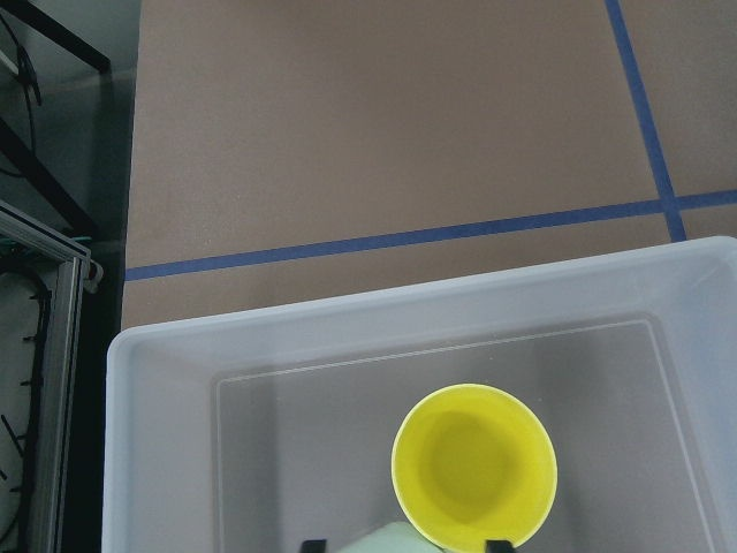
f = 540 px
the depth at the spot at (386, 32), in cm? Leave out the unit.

44.1

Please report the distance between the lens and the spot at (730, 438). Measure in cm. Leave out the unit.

28.5

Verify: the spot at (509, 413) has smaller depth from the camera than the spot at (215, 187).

Yes.

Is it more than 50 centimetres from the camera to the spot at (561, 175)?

No.

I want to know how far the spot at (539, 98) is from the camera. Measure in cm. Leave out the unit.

40.3

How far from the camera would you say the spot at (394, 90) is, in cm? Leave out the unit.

42.3

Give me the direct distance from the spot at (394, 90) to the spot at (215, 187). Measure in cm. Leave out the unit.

16.0

